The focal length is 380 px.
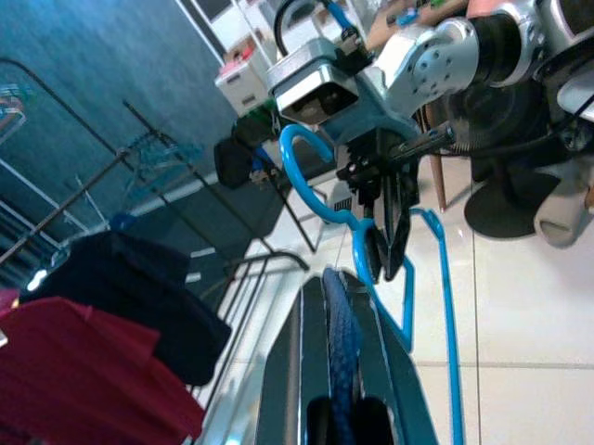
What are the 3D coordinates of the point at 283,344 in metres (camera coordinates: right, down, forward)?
(-0.003, 0.026, 0.080)

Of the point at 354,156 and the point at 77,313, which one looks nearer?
the point at 354,156

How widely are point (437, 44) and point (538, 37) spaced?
0.302 ft

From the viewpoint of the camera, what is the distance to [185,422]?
1.023 meters

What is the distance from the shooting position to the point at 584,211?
100.7 cm

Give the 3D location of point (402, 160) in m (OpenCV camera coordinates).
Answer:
(0.075, -0.045, 0.268)

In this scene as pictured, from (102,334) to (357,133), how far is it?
2.959 feet

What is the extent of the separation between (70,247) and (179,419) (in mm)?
542

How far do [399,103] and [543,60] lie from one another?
14.9cm

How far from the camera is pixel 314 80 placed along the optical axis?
0.233 meters

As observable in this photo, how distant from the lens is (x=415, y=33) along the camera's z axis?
1.027 ft

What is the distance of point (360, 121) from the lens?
283 mm

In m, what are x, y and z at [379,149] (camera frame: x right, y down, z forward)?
(0.059, -0.053, 0.272)

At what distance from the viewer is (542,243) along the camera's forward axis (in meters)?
1.023

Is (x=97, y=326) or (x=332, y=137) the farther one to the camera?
(x=97, y=326)

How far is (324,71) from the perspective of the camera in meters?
0.230

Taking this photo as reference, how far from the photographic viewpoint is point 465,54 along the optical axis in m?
0.316

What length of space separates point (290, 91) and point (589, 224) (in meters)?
1.120

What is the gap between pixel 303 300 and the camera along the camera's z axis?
91 mm

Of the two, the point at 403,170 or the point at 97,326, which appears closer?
the point at 403,170
